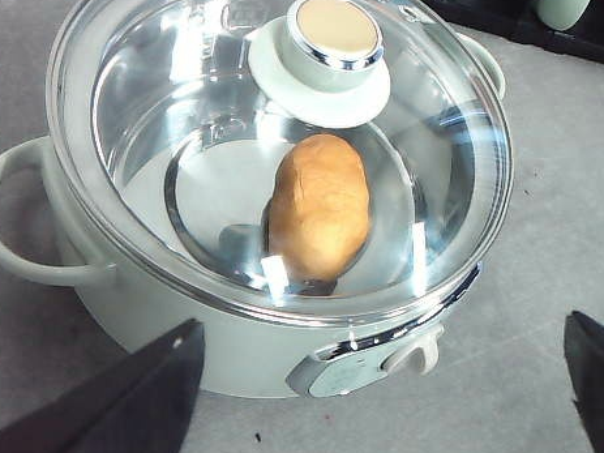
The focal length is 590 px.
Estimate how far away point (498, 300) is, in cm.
46.7
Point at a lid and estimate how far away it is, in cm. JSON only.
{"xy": [279, 133], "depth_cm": 43.0}
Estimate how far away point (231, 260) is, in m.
0.368
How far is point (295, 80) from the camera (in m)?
0.276
